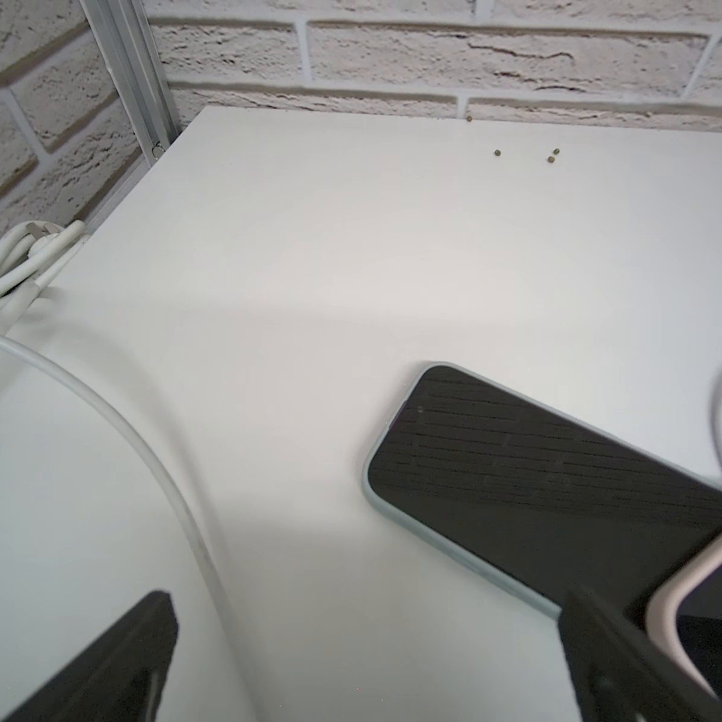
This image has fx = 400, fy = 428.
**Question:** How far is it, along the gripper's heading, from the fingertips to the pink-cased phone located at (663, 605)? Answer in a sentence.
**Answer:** The pink-cased phone located at (663, 605) lies ahead of the gripper tips, along the gripper axis, by 23 millimetres.

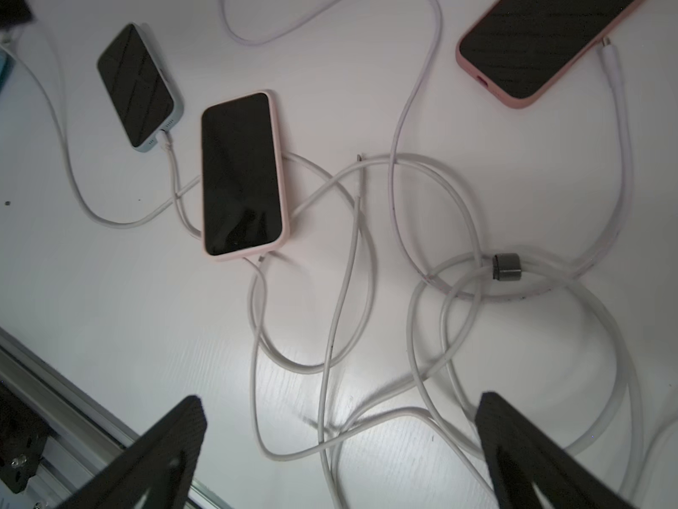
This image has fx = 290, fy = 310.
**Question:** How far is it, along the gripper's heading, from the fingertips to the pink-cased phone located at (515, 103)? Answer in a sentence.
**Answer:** The pink-cased phone located at (515, 103) lies ahead of the gripper tips, along the gripper axis, by 180 millimetres.

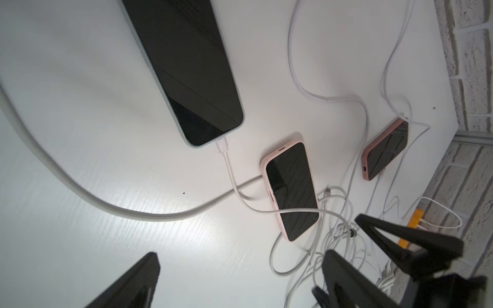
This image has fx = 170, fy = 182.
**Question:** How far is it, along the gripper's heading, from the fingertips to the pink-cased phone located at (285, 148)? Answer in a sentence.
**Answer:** The pink-cased phone located at (285, 148) lies ahead of the gripper tips, along the gripper axis, by 158 millimetres.

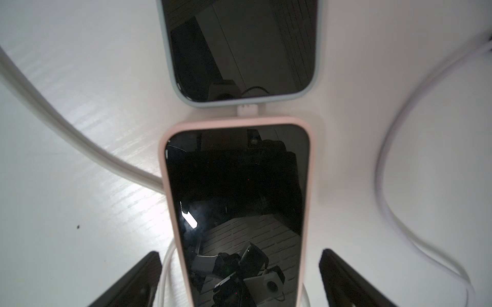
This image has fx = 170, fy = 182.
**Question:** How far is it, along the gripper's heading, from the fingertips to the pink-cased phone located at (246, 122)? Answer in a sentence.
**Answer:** The pink-cased phone located at (246, 122) lies ahead of the gripper tips, along the gripper axis, by 25 millimetres.

